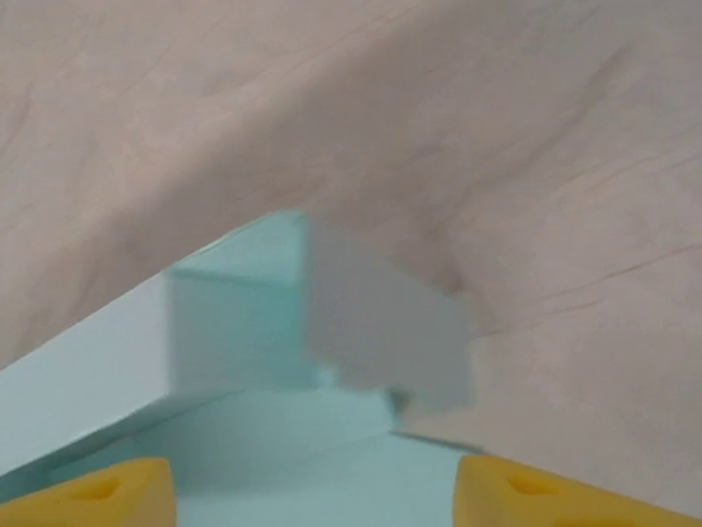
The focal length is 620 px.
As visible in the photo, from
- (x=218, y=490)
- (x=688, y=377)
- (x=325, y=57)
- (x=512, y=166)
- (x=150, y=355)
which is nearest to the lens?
(x=150, y=355)

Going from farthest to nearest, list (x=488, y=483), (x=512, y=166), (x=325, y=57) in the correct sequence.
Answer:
(x=325, y=57) → (x=512, y=166) → (x=488, y=483)

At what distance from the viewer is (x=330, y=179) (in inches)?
10.51

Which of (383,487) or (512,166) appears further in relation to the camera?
(383,487)

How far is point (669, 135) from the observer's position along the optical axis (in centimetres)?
20.4

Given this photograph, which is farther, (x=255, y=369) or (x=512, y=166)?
(x=512, y=166)

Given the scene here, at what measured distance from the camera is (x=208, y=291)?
17.4cm

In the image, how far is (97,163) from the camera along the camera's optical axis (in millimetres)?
347

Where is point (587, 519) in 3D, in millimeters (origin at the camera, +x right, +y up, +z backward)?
(27, -29, -73)

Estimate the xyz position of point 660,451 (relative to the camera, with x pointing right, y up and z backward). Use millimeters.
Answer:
(98, -60, -203)

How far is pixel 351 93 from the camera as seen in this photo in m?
0.263

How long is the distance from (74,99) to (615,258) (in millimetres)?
312

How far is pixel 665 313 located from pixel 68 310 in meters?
0.311

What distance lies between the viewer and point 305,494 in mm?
267

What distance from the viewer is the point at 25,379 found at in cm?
20.0

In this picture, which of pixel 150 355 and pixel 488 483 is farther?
pixel 150 355

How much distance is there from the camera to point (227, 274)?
177 millimetres

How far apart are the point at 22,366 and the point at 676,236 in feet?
0.721

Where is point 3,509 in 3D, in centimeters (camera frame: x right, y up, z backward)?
(-4.2, -3.0, -7.1)

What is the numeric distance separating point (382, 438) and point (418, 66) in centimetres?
15.0

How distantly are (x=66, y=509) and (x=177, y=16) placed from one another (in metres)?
0.299

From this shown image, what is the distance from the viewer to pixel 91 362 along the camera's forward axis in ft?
0.589

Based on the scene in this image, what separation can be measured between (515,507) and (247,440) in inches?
8.92
